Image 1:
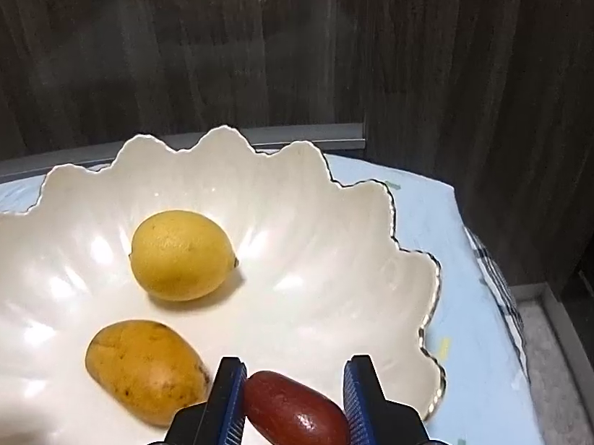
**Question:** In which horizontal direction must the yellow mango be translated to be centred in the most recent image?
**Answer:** Right

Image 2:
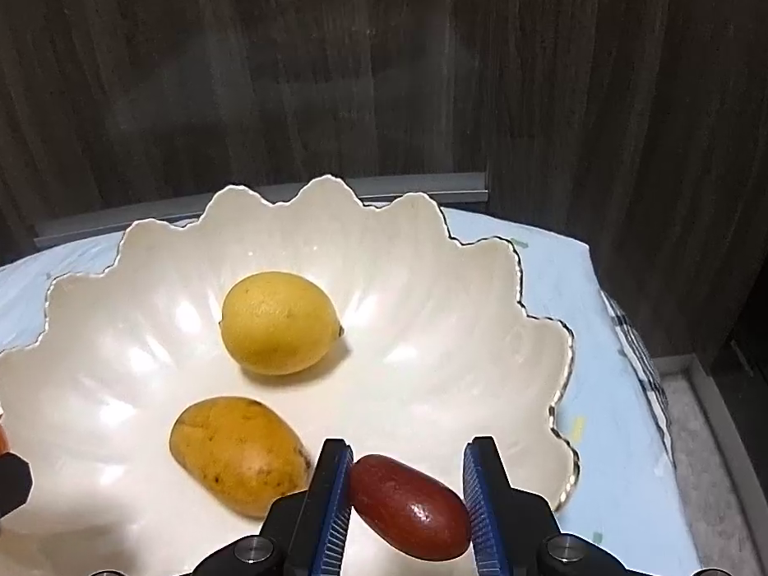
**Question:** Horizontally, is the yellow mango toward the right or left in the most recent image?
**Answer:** Left

